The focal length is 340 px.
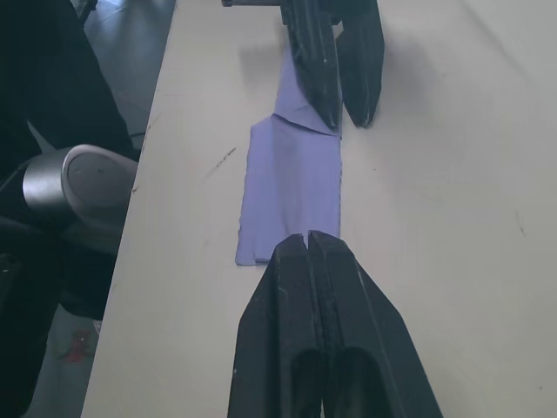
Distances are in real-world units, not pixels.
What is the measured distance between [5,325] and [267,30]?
0.815ft

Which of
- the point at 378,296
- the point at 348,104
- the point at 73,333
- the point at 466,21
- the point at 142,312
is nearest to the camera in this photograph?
the point at 378,296

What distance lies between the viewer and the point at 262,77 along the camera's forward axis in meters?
0.197

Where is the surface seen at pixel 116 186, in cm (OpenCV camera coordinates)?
(-14.5, -1.8, 30.2)

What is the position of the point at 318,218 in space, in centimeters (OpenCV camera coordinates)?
(1.7, 0.5, 14.7)

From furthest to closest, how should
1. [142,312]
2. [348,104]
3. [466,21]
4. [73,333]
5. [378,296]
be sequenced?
1. [73,333]
2. [466,21]
3. [348,104]
4. [142,312]
5. [378,296]

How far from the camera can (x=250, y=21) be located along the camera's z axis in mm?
229

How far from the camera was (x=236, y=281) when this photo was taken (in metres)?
0.135

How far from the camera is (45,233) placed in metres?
0.264

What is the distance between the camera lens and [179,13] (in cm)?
23.7

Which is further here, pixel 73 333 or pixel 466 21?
pixel 73 333

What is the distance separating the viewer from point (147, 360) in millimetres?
122

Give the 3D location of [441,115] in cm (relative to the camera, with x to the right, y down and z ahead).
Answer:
(8.4, -4.7, 17.3)

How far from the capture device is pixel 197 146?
16.9 centimetres

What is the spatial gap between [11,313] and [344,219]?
216 millimetres

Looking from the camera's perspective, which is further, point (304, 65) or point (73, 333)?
point (73, 333)

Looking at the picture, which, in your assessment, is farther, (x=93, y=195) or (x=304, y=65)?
(x=93, y=195)

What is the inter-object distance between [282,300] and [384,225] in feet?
0.290

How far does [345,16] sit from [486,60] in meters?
0.099

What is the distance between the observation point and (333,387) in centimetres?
6.1

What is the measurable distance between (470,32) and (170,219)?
21.9cm

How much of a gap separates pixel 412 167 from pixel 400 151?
1.1 centimetres

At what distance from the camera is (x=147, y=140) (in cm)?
17.3
